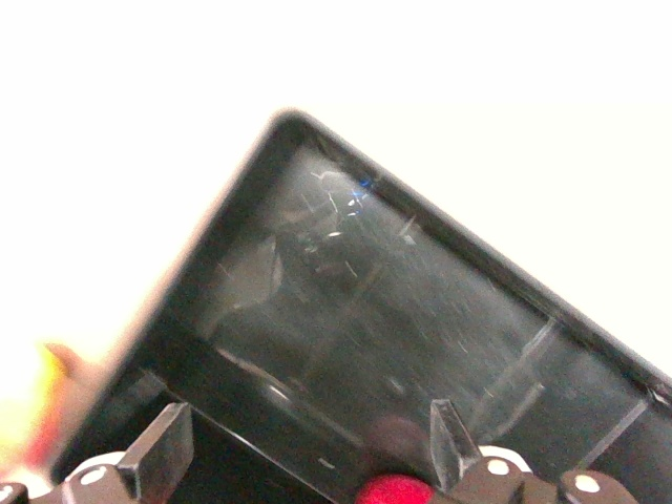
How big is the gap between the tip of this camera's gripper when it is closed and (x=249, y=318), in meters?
0.15

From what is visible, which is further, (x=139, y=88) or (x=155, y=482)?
(x=139, y=88)

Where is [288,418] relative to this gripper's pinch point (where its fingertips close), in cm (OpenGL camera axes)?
(-3.0, -6.4, -15.3)

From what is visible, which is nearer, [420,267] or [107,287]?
[420,267]

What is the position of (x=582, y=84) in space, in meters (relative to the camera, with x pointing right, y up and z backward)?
(0.152, 0.108, -0.252)

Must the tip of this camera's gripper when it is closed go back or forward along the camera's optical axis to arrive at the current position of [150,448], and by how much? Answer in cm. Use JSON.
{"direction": "back", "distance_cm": 4.6}

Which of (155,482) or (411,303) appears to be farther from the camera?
(411,303)

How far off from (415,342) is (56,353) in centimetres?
28.0

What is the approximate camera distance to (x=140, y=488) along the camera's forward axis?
4.35 inches

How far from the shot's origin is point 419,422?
311 mm

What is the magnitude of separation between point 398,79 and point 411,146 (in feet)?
0.14

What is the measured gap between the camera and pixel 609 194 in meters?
0.27

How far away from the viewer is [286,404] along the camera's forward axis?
31.4 centimetres

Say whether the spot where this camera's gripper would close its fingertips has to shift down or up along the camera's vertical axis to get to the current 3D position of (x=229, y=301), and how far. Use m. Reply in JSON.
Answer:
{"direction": "up", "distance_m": 0.029}

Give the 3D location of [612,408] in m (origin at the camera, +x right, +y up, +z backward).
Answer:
(0.201, -0.112, -0.297)

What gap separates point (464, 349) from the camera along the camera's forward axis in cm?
29.5

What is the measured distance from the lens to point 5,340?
0.32 metres

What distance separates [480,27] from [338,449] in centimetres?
31.5

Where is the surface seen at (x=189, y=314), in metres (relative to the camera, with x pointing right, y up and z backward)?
(-0.111, -0.043, -0.302)

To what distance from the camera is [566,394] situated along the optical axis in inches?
11.69

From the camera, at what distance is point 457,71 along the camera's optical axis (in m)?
0.26

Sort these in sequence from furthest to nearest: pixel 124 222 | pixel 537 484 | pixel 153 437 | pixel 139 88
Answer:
pixel 124 222 > pixel 139 88 > pixel 153 437 > pixel 537 484

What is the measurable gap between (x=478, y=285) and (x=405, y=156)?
4.02 inches

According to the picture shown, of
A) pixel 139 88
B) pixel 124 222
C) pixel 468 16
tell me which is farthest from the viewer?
pixel 124 222

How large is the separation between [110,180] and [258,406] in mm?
200

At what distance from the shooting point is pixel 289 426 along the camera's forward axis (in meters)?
0.32

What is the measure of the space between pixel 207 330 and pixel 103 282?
0.09m
